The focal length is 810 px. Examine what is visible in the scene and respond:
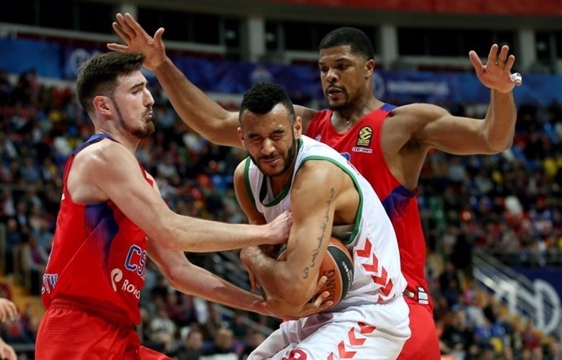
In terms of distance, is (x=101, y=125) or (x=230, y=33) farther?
(x=230, y=33)

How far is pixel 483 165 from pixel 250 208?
1869cm

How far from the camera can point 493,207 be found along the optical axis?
20.6 m

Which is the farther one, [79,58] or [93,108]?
[79,58]

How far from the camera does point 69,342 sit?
402cm

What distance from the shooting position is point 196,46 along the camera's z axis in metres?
24.5

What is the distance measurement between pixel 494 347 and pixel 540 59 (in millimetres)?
15415

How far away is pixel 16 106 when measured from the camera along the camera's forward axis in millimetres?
17078

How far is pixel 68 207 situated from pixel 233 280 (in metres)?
10.1

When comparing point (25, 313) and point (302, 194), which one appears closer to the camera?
point (302, 194)

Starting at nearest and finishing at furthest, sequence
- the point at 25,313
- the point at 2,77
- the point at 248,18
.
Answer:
the point at 25,313 → the point at 2,77 → the point at 248,18

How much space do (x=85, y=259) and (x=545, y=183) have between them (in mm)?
19733

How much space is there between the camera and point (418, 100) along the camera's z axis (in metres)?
23.9

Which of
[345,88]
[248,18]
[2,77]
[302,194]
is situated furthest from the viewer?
[248,18]

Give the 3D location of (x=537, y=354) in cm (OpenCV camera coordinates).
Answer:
(471, 321, 1488)

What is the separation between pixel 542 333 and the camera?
16750mm

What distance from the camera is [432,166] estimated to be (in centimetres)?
2145

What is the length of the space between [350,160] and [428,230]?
43.6 feet

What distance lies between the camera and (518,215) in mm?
20312

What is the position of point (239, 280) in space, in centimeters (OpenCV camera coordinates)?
(-74, 176, 1420)

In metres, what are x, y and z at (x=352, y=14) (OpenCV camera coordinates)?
(2.28, -5.30, 25.88)

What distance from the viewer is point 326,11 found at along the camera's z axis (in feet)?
83.9

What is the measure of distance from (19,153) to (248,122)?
12229 millimetres
